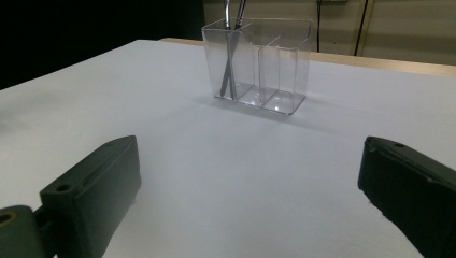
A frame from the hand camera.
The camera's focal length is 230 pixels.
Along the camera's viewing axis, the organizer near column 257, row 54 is 270 millimetres out.
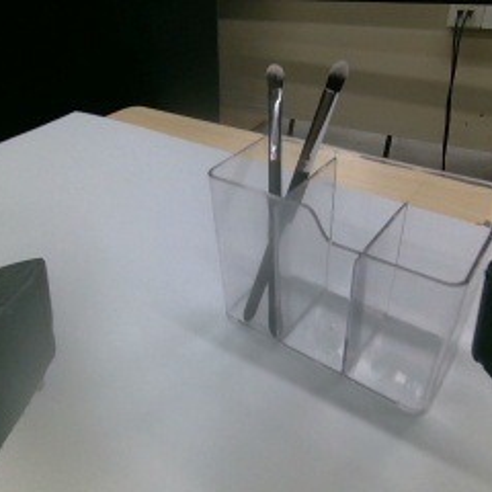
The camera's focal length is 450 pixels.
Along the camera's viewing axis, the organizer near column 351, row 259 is 193 millimetres out.
